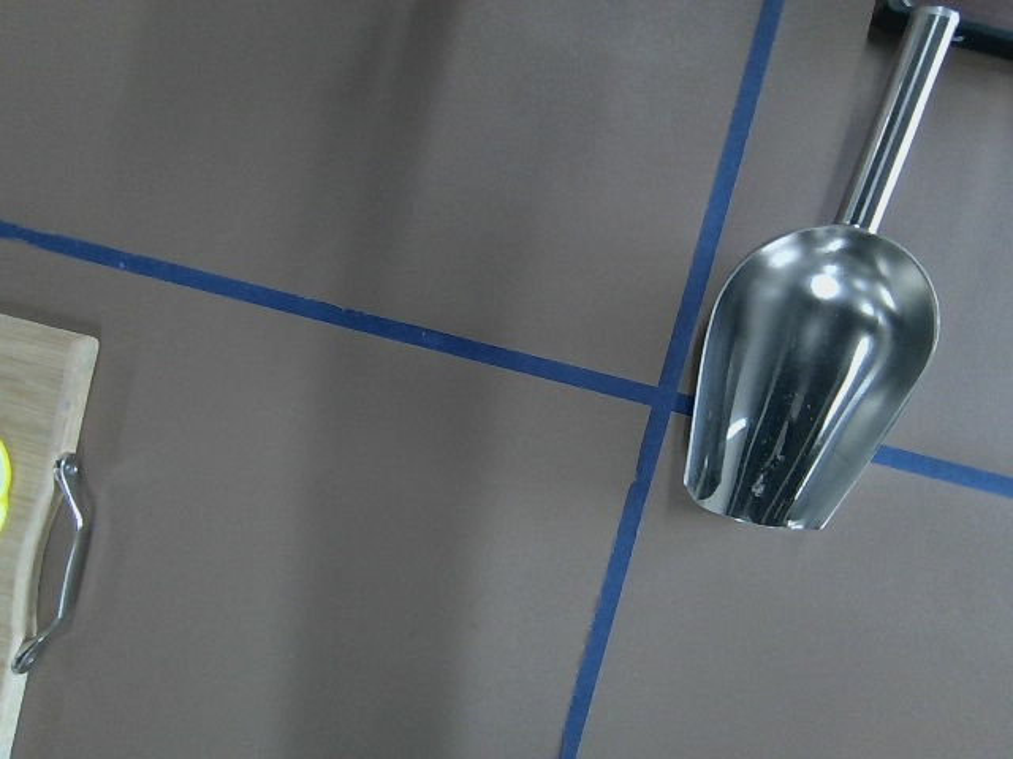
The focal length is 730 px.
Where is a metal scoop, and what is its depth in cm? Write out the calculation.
Location: (825, 323)
Endpoints: (789, 235), (938, 322)
Span in the image = √((938 − 789)² + (322 − 235)²) = 173 px
Actual span ≈ 7.9 cm
Distance from the camera = focal length × actual span ÷ span in the image = 730 × 7.9 ÷ 173 = 33.3 cm
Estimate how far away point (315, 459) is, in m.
0.381
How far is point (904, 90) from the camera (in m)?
0.348
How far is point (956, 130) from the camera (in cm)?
35.8
